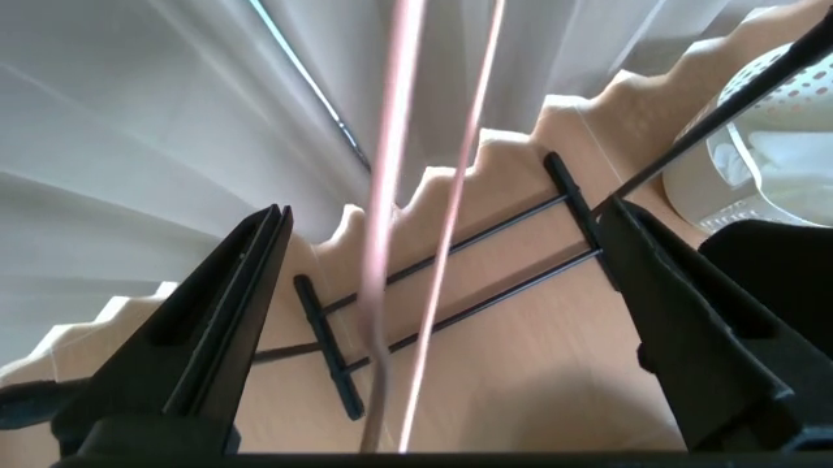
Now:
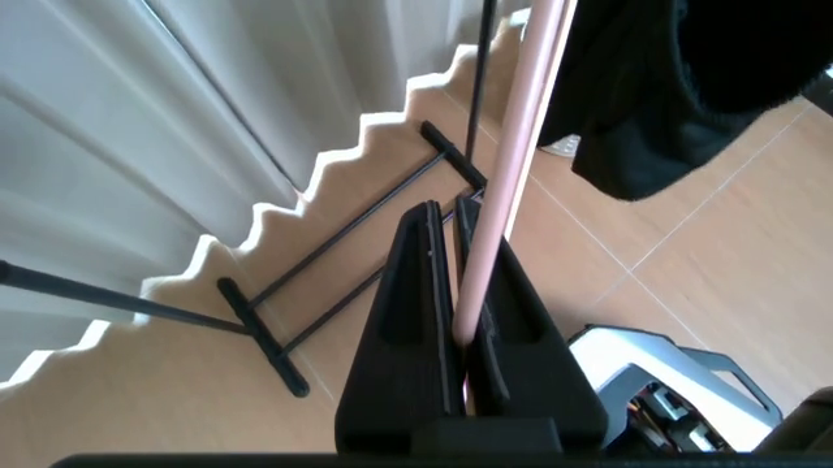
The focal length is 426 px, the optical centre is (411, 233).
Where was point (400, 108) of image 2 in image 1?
[528, 129]
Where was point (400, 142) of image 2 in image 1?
[518, 168]
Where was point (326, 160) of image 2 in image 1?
[432, 174]
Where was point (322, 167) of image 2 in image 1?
[426, 180]
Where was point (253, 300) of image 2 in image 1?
[326, 307]
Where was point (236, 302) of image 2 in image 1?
[310, 305]
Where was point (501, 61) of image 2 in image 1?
[660, 95]
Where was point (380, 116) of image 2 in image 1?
[503, 133]
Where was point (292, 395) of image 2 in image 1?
[346, 416]
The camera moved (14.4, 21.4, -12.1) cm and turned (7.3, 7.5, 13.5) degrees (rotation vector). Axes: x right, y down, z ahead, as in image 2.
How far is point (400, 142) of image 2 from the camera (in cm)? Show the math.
Same point in image 1: (518, 168)
Lens distortion: small
Without the rotation = (518, 168) rotated by (-7.3, -7.5, -13.5) degrees = (449, 207)
Disparity in y = 207 - 142 = 65 px
Pixels from centre = 207 - 233 = -26 px
Depth = (focal length · move down - pixels from centre · move ahead) / disparity = (426 · 21.4 - (-26) · (-12.1)) / 65 = (9116.4 - 314.6) / 65 = 8801.8 / 65 = 135.4 cm
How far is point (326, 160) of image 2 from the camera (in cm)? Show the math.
Same point in image 1: (432, 174)
Lens distortion: small
Without the rotation = (432, 174) rotated by (-7.3, -7.5, -13.5) degrees = (369, 231)
Disparity in y = 231 - 160 = 71 px
Pixels from centre = 231 - 233 = -2 px
Depth = (focal length · move down - pixels from centre · move ahead) / disparity = (426 · 21.4 - (-2) · (-12.1)) / 71 = (9116.4 - 24.2) / 71 = 9092.2 / 71 = 128.1 cm
